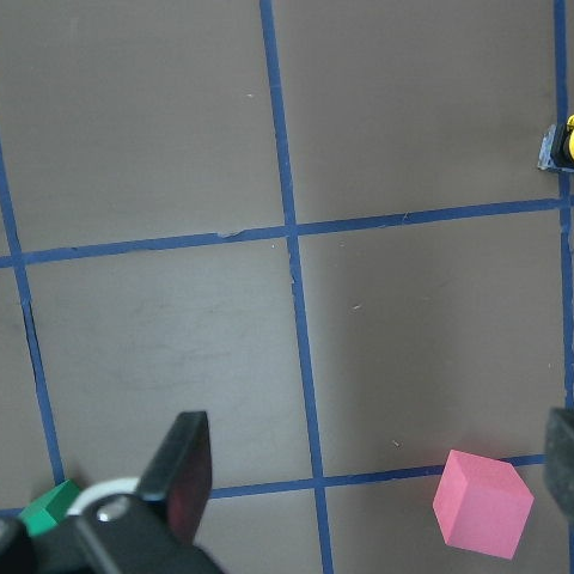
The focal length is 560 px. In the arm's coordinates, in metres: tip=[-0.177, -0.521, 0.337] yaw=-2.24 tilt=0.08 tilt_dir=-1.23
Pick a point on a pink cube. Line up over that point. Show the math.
Pink cube: pixel (483, 501)
Spot straight below the gripper: (344, 276)
Gap right in the image ≈ 0.110 m
Gap up in the image ≈ -0.181 m
Image right, in the arm's axes = (cos(yaw), sin(yaw)) = (cos(-2.24), sin(-2.24)) = (-0.620, -0.784)
Image up, in the arm's axes = (-sin(yaw), cos(yaw)) = (0.784, -0.620)
Move = gap right * image right + gap up * image up = 0.110 * (-0.620, -0.784) + (-0.181) * (0.784, -0.620) = (-0.210, 0.026) m
New position = tip + move = (-0.177, -0.521) + (-0.210, 0.026) = (-0.387, -0.495) m
Length of the move = sqrt((-0.210)^2 + 0.026^2) = 0.212 m
Lined up already (within 0.02 m)? 0.212 >= 0.02, so no
